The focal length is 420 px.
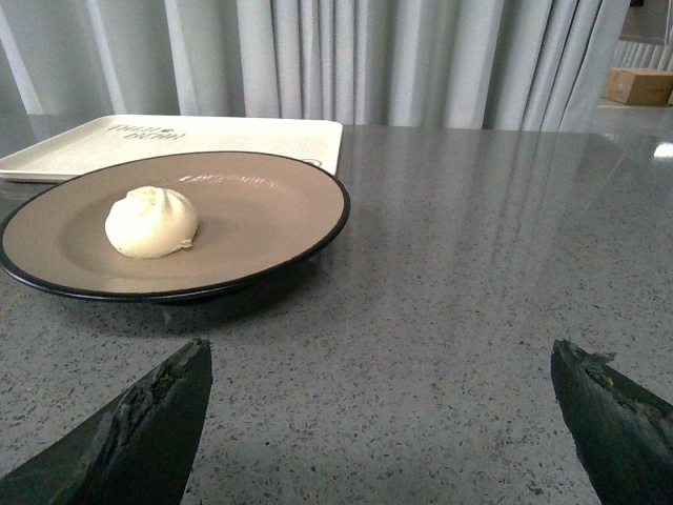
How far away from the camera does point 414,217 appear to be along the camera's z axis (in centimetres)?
39.6

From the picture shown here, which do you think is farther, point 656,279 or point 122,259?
point 656,279

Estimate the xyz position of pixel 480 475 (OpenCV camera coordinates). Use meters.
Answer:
(0.060, 0.091, 0.173)

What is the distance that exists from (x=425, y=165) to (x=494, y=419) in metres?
0.385

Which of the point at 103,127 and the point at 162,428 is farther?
the point at 103,127

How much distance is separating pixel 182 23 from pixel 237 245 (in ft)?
1.625

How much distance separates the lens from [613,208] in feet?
1.379

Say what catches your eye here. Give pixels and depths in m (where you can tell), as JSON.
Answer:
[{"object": "wooden box", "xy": [639, 84]}, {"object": "cream-white bun", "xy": [153, 221], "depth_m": 0.262}, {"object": "off-white tray", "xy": [231, 138], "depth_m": 0.609}]

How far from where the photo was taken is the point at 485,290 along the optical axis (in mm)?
291

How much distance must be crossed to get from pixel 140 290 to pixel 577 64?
2.335ft

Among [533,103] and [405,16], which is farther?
[533,103]

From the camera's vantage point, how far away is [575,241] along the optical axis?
35.9 centimetres

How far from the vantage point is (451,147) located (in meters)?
0.600

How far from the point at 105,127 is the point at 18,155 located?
0.593ft

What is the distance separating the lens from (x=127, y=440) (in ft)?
0.220

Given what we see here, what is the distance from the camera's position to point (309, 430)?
0.191 m

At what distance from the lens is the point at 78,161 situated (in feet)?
1.705

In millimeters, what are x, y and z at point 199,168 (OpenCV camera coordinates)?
(-123, -80, 375)
